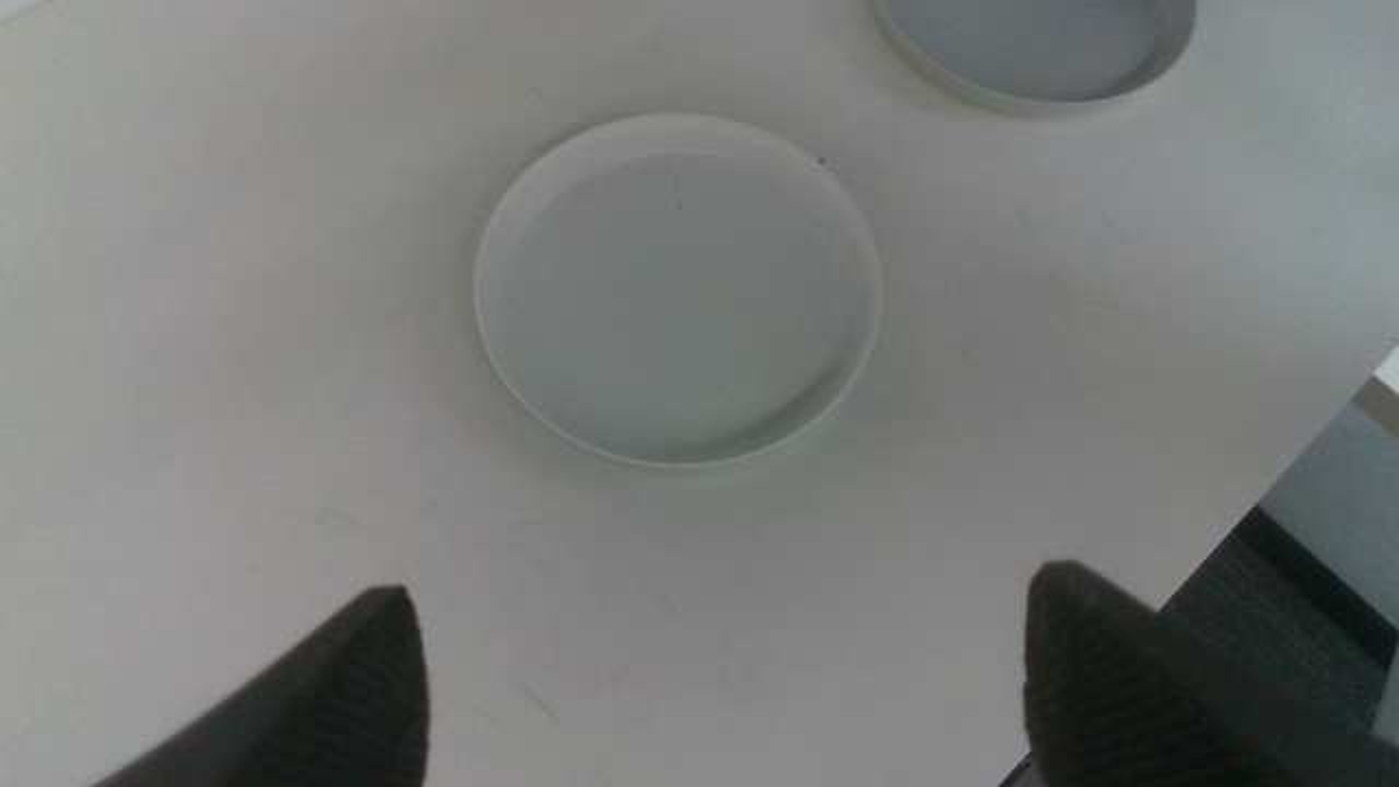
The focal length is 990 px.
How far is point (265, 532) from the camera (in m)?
0.416
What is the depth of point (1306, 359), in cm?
47.5
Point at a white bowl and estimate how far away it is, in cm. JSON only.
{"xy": [678, 261], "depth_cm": 48.4}
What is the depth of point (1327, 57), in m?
0.567
